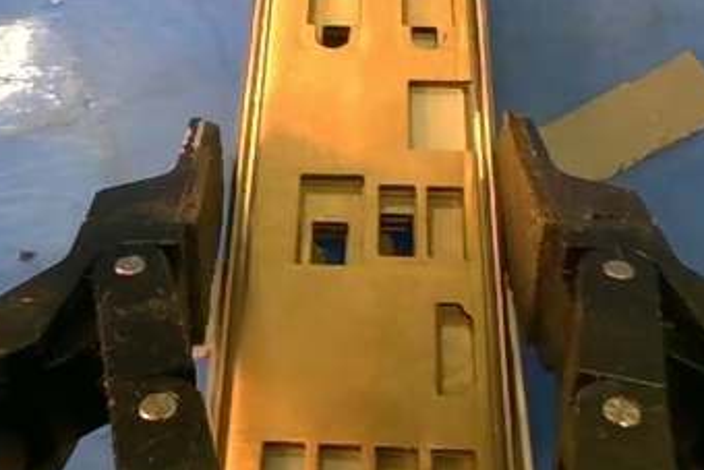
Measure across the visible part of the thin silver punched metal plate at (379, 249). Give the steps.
True span ~ 4.5 cm
Opposite edges: (228, 254), (496, 228)
Span in the image = sqrt((496 - 228)**2 + (254 - 228)**2) = 269 px
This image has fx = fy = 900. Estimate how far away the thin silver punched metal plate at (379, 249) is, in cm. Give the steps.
Depth = focal length * true span / span in the image = 900 * 4.5 / 269 = 15.1 cm
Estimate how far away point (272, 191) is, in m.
0.157
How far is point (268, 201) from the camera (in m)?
0.156
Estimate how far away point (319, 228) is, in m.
0.155
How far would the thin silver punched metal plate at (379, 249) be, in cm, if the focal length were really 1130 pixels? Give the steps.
Depth = focal length * true span / span in the image = 1130 * 4.5 / 269 = 18.9 cm
